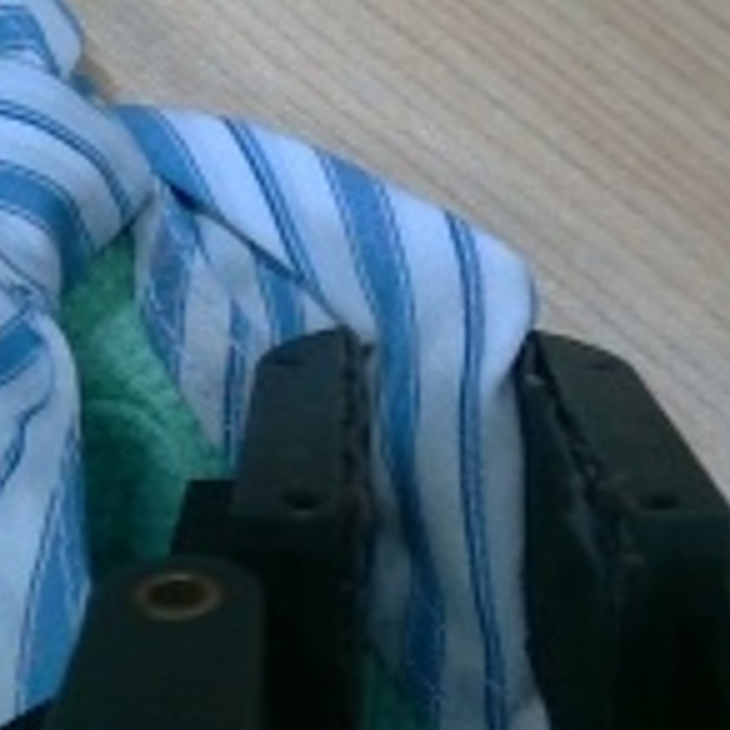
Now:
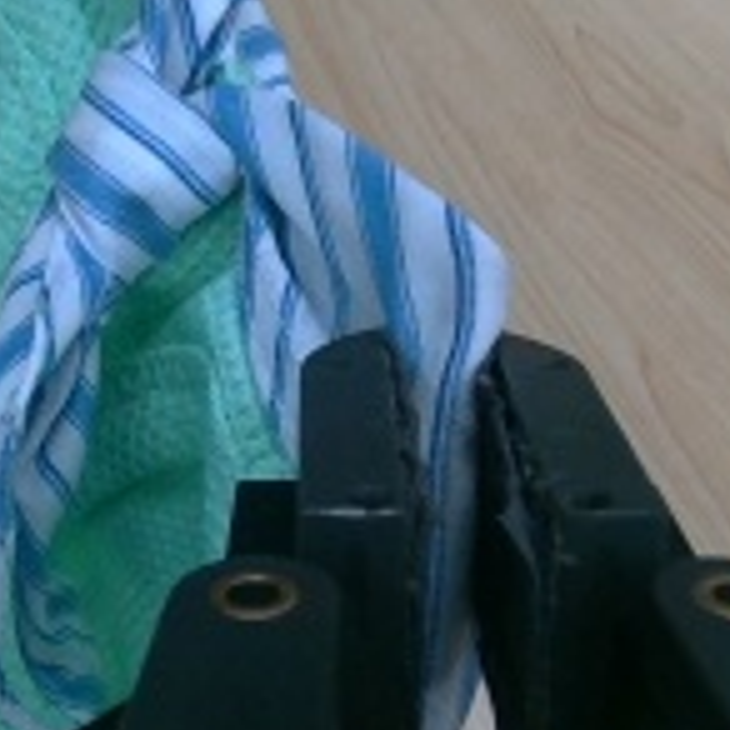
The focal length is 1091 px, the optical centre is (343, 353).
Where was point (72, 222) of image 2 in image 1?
moved
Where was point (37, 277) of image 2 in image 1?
moved
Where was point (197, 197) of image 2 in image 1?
moved
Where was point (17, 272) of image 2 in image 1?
moved
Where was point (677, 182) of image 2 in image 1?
out of view
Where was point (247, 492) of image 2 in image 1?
on the gripper
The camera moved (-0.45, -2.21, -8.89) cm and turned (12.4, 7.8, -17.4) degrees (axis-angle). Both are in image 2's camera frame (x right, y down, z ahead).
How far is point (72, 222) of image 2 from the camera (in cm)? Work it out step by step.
Same point in image 1: it moved, so can't triangulate
Depth by eye ≈ 9.6 cm
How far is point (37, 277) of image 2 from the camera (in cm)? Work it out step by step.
Same point in image 1: it moved, so can't triangulate
Depth by eye ≈ 9.4 cm
